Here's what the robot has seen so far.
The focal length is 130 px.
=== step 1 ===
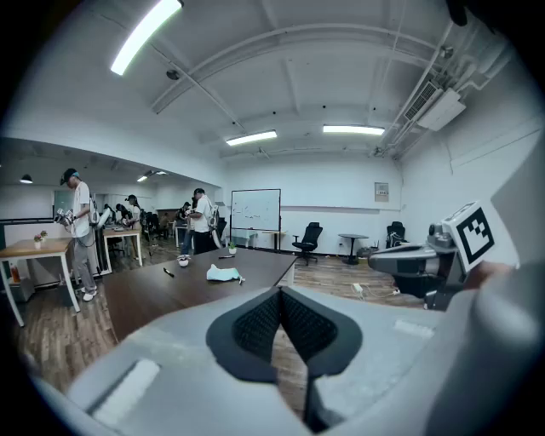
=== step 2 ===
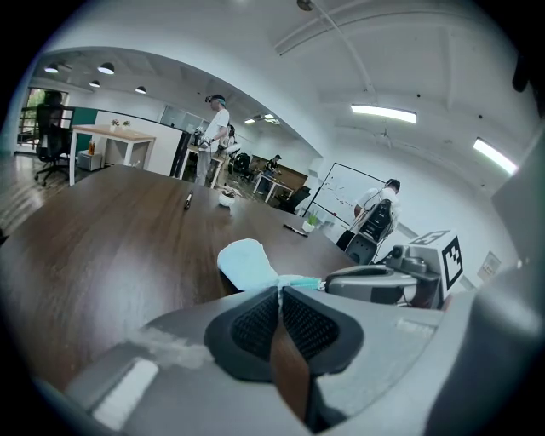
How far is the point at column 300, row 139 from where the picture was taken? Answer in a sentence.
The point at column 300, row 139 has a depth from the camera of 3.01 metres.

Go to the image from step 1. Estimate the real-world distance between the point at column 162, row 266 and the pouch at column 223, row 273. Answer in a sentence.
The straight-line distance between the point at column 162, row 266 and the pouch at column 223, row 273 is 0.44 metres.

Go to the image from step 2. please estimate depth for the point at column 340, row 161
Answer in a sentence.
The depth of the point at column 340, row 161 is 3.15 metres.

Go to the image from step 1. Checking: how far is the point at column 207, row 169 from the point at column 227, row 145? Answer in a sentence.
The estimated distance from the point at column 227, row 145 to the point at column 207, row 169 is 0.95 metres.

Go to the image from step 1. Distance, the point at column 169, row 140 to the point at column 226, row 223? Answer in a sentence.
In the real scene, the point at column 169, row 140 and the point at column 226, row 223 are separated by 2.79 metres, point to point.

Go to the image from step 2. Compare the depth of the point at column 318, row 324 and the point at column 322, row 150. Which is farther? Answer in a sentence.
Comparing the point at column 322, row 150 and the point at column 318, row 324, the more distant object is the point at column 322, row 150.

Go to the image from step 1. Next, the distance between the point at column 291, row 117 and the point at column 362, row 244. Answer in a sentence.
The 3D distance between the point at column 291, row 117 and the point at column 362, row 244 comes to 3.66 metres.

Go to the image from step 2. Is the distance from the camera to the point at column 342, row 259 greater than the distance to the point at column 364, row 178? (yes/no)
No

